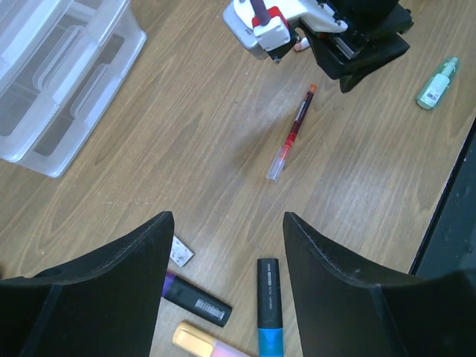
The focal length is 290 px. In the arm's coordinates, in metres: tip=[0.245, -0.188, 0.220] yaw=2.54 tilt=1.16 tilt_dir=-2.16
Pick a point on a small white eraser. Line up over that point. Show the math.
Small white eraser: pixel (181, 254)
Going straight down, the gripper lands at: (240, 245)
Offset right in the picture ≈ -0.067 m
Offset up in the picture ≈ -0.011 m
Picture right, in the arm's axes = (cos(yaw), sin(yaw)) = (cos(2.54), sin(2.54)) = (-0.824, 0.566)
Picture up, in the arm's axes = (-sin(yaw), cos(yaw)) = (-0.566, -0.824)
Move = offset right * picture right + offset up * picture up = -0.067 * (-0.824, 0.566) + (-0.011) * (-0.566, -0.824) = (0.061, -0.029) m
New position = tip + move = (0.245, -0.188) + (0.061, -0.029) = (0.306, -0.217) m
Distance to move = sqrt(0.061^2 + (-0.029)^2) = 0.068 m
Lined up before moving (within 0.02 m)? 0.068 >= 0.02, so no
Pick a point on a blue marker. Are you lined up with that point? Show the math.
Blue marker: pixel (270, 312)
Going straight down, the gripper lands at: (240, 245)
Offset right in the picture ≈ 0.033 m
Offset up in the picture ≈ -0.072 m
Picture right, in the arm's axes = (cos(yaw), sin(yaw)) = (cos(2.54), sin(2.54)) = (-0.824, 0.566)
Picture up, in the arm's axes = (-sin(yaw), cos(yaw)) = (-0.566, -0.824)
Move = offset right * picture right + offset up * picture up = 0.033 * (-0.824, 0.566) + (-0.072) * (-0.566, -0.824) = (0.014, 0.078) m
New position = tip + move = (0.245, -0.188) + (0.014, 0.078) = (0.259, -0.110) m
Distance to move = sqrt(0.014^2 + 0.078^2) = 0.079 m
Lined up (within 0.02 m)? 0.079 >= 0.02, so no
